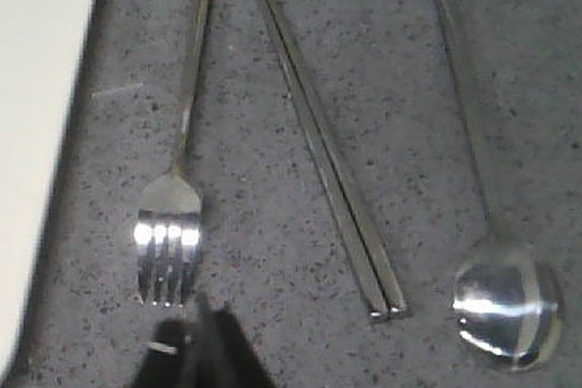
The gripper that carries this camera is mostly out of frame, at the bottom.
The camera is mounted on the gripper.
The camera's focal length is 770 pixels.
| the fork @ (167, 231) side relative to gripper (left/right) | left |
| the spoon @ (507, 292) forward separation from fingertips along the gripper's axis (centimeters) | 14.7 |
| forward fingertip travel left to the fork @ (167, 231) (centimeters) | 17.3 |
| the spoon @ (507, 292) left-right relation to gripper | right |
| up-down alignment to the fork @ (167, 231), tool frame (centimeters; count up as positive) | -5.8 |
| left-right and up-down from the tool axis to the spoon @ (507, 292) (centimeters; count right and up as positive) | 11.0, -6.9 |
